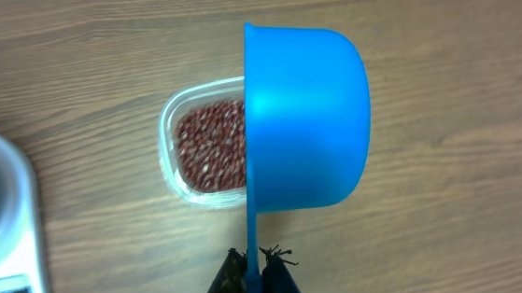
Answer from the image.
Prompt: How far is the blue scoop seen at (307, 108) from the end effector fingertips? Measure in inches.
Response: 2.1

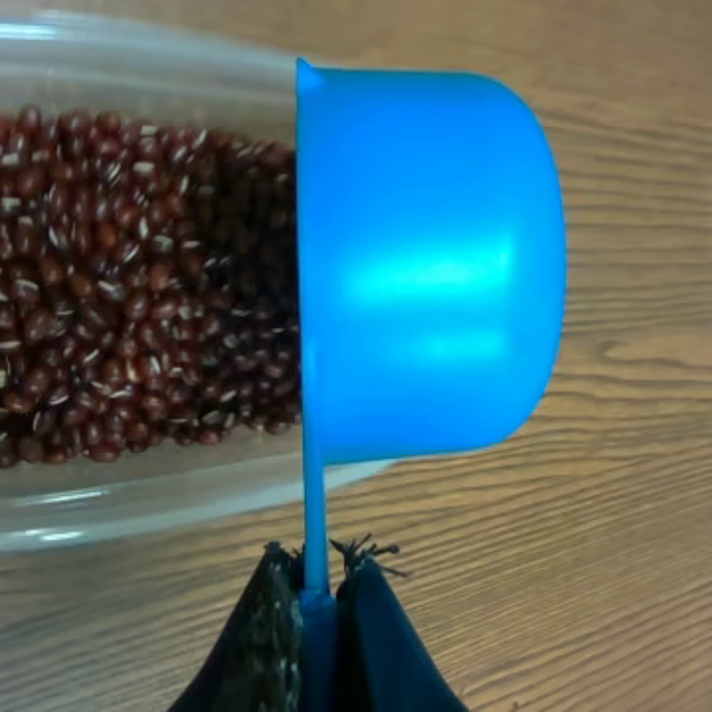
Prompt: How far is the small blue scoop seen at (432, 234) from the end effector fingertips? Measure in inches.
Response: 2.2

